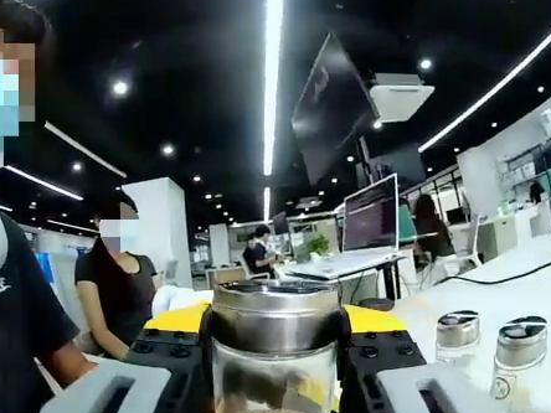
### In this image, which is closer: the spot at (118,70) or the steel cap at (276,315)? Don't guess: give "null" if it isn't shown.
The steel cap at (276,315)

### Find a seasoning bottle. Give the pixel, then the depth in meters. Don't guess: give "null" if it isn't shown.
(273,402), 0.08 m

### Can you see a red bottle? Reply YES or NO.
NO

### Now find how far the spot at (257,40) is from the spot at (284,197).
~4.59 m

### depth of the spot at (119,35)
~1.87 m

